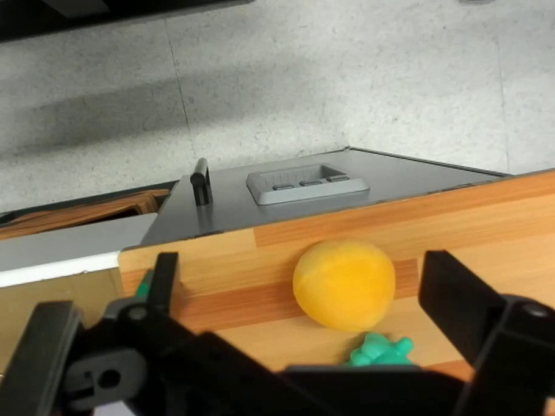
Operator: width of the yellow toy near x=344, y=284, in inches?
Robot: Probably around 2.9 inches.
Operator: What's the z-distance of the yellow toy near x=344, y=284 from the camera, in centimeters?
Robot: It's about 30.4 centimeters away.
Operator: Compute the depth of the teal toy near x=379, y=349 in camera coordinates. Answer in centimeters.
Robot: 32.5 centimeters or so.
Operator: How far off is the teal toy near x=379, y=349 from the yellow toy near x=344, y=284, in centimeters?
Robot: 6.2 centimeters
